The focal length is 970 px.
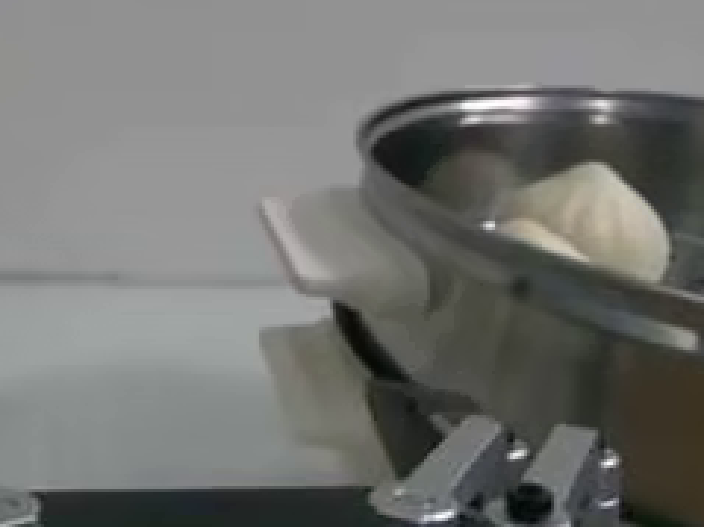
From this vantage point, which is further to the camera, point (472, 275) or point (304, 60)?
point (304, 60)

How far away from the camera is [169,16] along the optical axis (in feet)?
2.271

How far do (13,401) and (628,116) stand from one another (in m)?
0.387

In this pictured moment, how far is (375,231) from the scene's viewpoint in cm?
36.5

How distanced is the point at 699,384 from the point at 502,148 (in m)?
0.236

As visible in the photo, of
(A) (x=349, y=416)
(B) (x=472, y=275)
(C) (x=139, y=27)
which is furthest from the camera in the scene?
(C) (x=139, y=27)

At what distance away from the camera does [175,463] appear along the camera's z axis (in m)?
0.556

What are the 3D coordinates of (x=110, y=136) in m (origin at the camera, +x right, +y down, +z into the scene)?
(-0.183, -0.096, 0.717)

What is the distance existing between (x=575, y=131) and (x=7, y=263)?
43.8 cm

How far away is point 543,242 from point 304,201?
4.65 inches

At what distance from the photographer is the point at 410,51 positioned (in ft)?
2.491

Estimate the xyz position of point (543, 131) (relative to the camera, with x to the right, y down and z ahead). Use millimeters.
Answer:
(94, -69, 523)

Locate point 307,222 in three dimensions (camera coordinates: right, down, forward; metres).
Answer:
(-0.018, -0.016, 0.378)

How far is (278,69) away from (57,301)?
9.63 inches

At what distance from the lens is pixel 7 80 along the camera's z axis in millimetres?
675

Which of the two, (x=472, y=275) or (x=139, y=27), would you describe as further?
(x=139, y=27)

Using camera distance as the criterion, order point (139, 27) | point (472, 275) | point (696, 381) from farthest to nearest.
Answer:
point (139, 27), point (472, 275), point (696, 381)

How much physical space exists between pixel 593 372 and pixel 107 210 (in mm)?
510

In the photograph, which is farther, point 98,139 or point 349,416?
point 98,139

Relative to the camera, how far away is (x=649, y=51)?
0.817 m

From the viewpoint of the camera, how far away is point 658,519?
1.027 feet

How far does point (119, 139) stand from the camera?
72.0 centimetres

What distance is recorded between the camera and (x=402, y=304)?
34.1 cm
